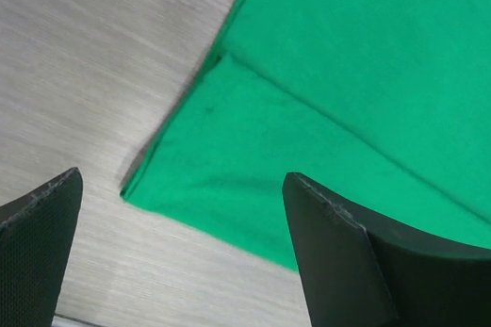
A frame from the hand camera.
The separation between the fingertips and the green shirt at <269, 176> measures 16.0 centimetres.
